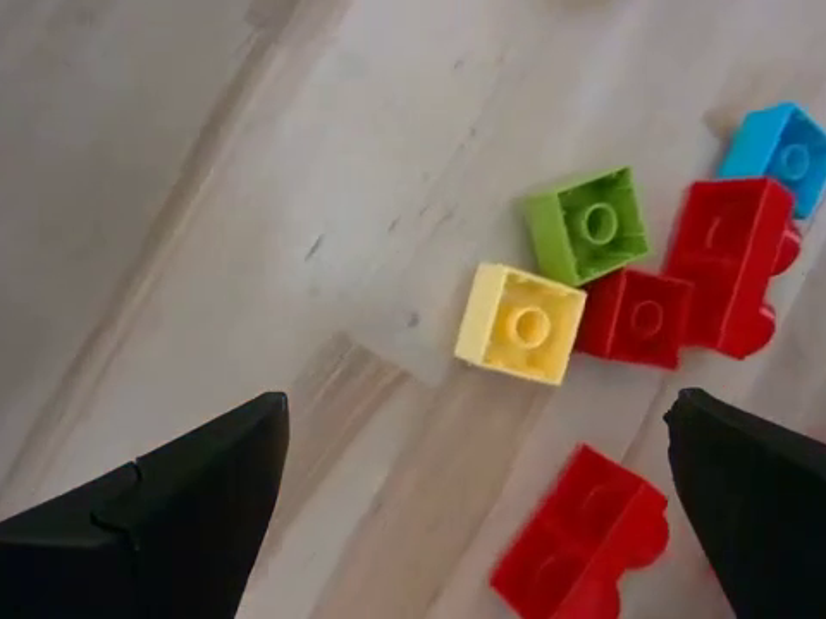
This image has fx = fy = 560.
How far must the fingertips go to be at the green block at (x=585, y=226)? 9.4 centimeters
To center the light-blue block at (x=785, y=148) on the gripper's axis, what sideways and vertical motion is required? right: 12.3 centimeters, then up: 4.3 centimeters
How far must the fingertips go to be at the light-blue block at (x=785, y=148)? 17.6 centimeters
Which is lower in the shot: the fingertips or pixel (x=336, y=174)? the fingertips
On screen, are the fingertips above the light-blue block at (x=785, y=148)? no
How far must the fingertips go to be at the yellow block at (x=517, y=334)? 7.2 centimeters
